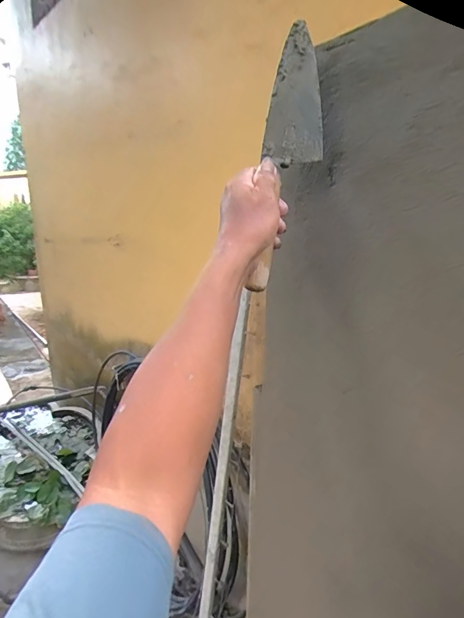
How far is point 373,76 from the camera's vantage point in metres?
0.44

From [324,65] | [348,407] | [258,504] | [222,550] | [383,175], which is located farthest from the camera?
[222,550]

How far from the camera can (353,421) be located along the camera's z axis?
1.864ft

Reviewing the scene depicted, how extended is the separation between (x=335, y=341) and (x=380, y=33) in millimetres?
378

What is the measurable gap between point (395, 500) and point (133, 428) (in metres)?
0.40

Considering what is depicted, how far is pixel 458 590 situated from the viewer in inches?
17.60

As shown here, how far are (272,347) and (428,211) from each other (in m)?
0.36

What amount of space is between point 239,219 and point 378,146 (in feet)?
0.62

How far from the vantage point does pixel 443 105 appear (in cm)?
38.2

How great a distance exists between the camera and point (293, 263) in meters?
0.62

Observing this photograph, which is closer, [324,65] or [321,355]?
[324,65]

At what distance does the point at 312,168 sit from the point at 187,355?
338 mm

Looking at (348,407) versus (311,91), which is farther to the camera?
(348,407)

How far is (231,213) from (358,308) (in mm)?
222

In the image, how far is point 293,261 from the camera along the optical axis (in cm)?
61.8

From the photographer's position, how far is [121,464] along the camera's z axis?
29.4 centimetres

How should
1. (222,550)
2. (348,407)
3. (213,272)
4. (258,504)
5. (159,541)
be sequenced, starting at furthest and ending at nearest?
(222,550) → (258,504) → (348,407) → (213,272) → (159,541)

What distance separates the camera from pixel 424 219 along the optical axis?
0.41 metres

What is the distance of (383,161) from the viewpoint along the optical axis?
1.450 ft

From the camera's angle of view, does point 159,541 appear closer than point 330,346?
Yes

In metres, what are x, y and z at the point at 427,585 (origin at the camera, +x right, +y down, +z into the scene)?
(0.241, 0.341, 0.484)

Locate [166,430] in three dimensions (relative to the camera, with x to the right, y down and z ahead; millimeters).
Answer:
(-51, 95, 307)

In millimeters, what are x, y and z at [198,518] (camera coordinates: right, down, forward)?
(-196, 1226, 2293)
